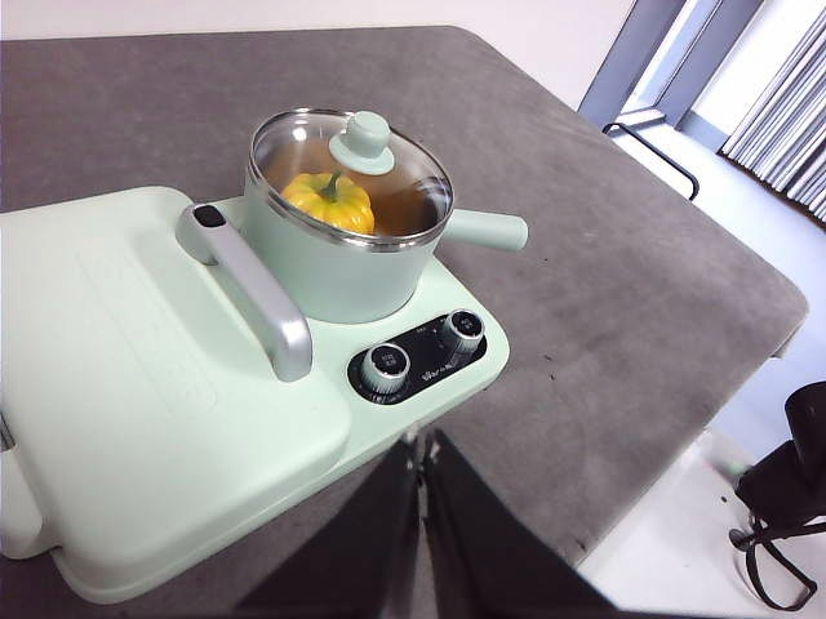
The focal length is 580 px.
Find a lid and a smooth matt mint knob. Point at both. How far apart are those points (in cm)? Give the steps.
Lid: pixel (340, 173), depth ~ 45.1 cm
Smooth matt mint knob: pixel (359, 148), depth ~ 41.4 cm
Gap across the image ~ 2.1 cm
Depth gap = 45.1 - 41.4 = 3.7 cm
Straight-line distance = sqrt(gap across the image**2 + depth gap**2) = sqrt(2.1**2 + 3.7**2) = 4.3 cm
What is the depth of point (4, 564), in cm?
32.3
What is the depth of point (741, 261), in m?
0.852
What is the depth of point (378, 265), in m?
0.411
